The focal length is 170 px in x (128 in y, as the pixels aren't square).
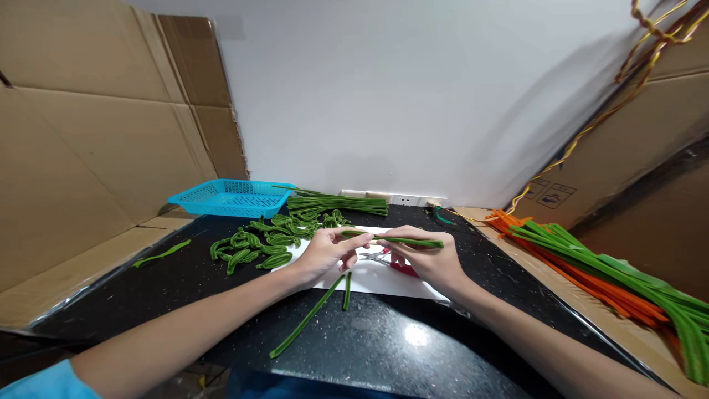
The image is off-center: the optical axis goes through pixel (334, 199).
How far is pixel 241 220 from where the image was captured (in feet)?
1.523

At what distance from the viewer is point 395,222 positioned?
49.0cm

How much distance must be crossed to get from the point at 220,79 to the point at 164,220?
0.479m

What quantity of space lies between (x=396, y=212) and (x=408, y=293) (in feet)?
1.025

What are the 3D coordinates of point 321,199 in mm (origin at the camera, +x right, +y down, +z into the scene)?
(-39, 0, 527)

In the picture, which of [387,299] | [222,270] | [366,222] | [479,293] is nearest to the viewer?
[479,293]

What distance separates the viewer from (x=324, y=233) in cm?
28.5

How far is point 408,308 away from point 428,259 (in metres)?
0.114

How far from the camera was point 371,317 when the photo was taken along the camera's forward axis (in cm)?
24.3

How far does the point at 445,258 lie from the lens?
231 millimetres

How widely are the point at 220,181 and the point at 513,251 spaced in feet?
2.784

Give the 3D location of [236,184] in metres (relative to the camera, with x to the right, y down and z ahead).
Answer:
(-0.336, -0.069, 0.596)

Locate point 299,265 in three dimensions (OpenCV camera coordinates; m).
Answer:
(-0.047, 0.118, 0.234)

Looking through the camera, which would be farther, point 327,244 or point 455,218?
point 455,218

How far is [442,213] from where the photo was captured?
542 millimetres

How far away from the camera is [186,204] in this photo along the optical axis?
0.465 meters

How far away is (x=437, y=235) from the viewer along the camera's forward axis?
24.3 cm

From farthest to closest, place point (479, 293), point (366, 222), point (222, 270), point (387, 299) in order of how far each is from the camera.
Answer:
point (366, 222) → point (222, 270) → point (387, 299) → point (479, 293)

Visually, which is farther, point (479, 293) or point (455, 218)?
point (455, 218)

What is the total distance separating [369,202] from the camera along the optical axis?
52.6cm

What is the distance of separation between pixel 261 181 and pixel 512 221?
0.731 meters

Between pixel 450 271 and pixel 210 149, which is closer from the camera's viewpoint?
pixel 450 271

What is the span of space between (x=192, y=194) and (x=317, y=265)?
497mm
